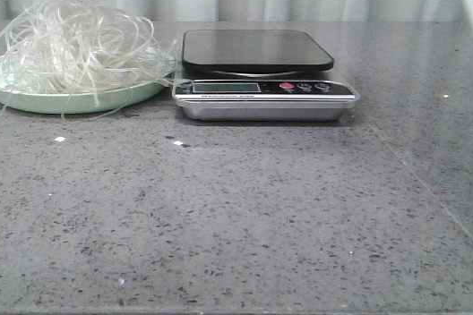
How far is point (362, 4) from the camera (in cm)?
75.2
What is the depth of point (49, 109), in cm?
35.2
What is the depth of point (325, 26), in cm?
81.7
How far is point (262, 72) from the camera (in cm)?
38.1
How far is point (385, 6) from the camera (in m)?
0.820
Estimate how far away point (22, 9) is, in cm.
82.2
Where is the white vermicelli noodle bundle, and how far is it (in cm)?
(56, 44), 34.6 cm
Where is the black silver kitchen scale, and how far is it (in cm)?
(252, 74), 37.9 cm
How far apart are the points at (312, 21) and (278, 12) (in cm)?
9.4
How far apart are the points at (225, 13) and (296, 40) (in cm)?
14.5
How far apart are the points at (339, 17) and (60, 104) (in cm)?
62.1
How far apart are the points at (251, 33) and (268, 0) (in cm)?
8.8
